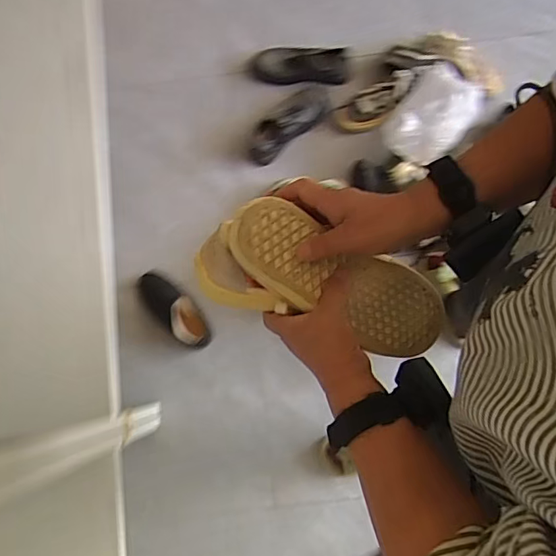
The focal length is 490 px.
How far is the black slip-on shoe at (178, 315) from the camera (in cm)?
129.3
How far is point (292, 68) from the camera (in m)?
1.327
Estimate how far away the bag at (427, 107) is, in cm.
123.8
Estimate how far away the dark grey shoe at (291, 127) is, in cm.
135.4
